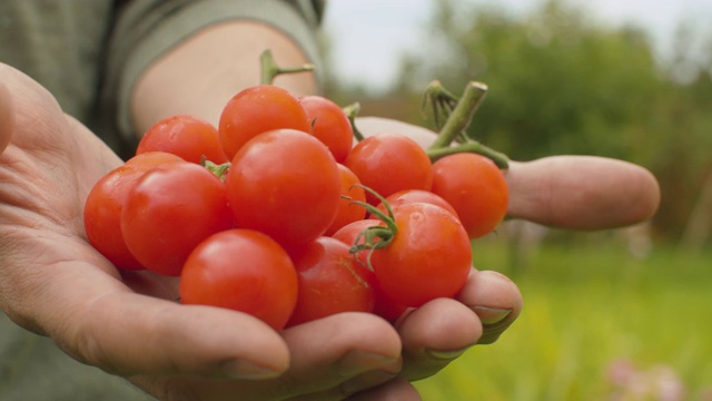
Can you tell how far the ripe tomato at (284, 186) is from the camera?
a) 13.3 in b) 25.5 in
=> a)
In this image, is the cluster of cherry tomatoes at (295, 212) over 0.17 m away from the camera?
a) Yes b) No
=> a)
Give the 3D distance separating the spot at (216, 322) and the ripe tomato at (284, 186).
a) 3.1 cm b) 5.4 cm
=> b)
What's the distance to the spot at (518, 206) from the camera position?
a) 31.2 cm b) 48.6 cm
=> b)
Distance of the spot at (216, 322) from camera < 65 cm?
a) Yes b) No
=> a)
